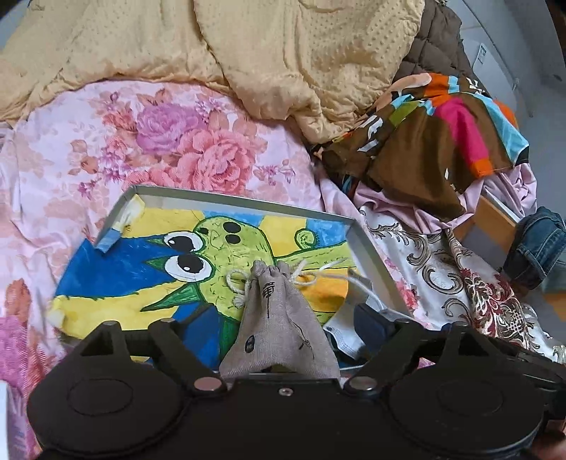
The depth of pixel (437, 108) is 42.5cm.
The vector from pixel (170, 309) to pixel (437, 108) has a length of 57.3cm.
The estimated distance from pixel (413, 341) to pixel (161, 176) is 41.5cm.
Of the pair pixel (170, 309) and pixel (399, 150), the one farther out is pixel (399, 150).
Taking depth into account, pixel (273, 81) and pixel (399, 150) are 28.0cm apart.
The camera sees pixel (192, 177) at a depth of 41.6cm.
Measured from the camera, pixel (161, 176) is 38.4cm away.
